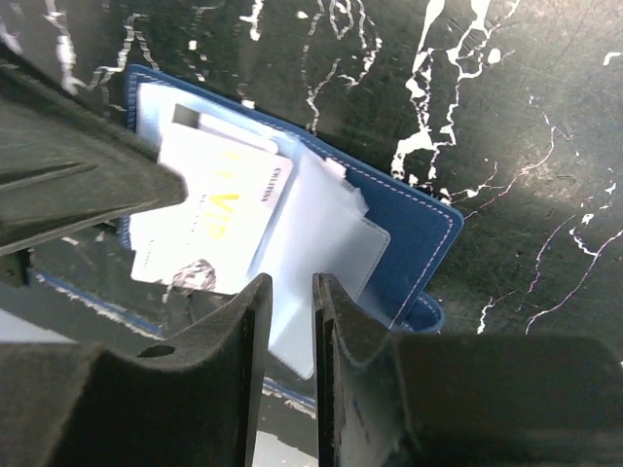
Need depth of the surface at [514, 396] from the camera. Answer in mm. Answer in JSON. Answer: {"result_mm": 31}
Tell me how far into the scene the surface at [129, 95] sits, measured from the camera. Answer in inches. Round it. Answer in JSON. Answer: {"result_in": 7}
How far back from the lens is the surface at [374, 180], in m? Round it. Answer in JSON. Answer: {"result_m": 0.16}
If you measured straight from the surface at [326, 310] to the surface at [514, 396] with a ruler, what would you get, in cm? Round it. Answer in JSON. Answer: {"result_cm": 7}
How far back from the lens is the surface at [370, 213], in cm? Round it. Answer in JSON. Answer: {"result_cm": 17}
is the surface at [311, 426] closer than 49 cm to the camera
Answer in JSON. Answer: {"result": true}
